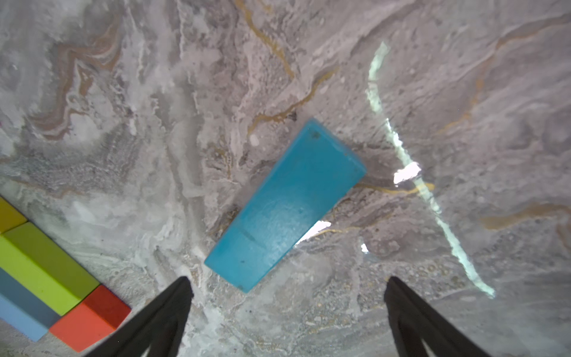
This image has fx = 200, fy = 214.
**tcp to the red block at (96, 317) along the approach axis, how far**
2.0 centimeters

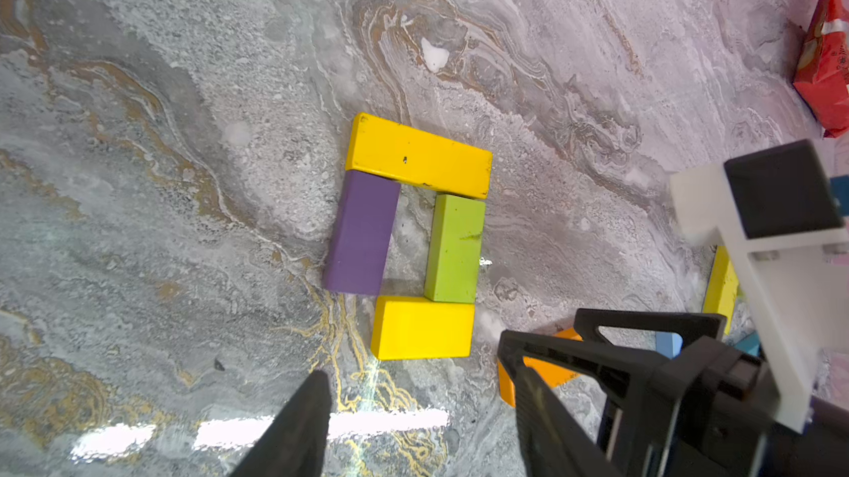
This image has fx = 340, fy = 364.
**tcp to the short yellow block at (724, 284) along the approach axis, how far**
21.2 centimeters

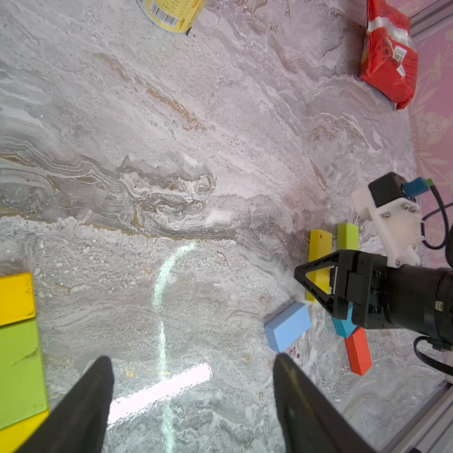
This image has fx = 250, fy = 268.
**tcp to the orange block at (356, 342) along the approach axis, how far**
18.6 centimeters

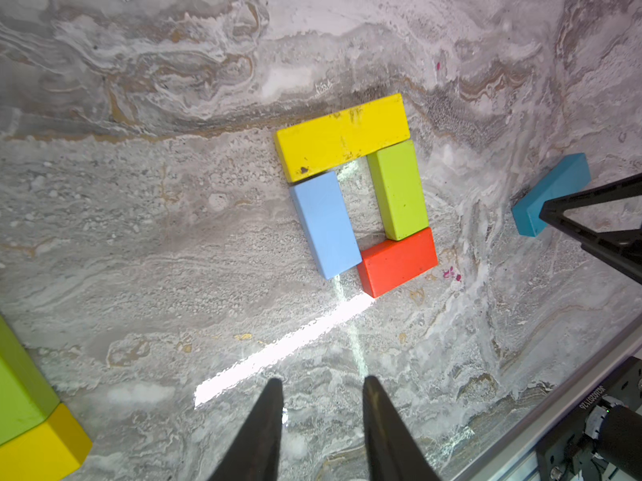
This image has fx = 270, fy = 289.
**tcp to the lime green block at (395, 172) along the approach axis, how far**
12.1 centimeters

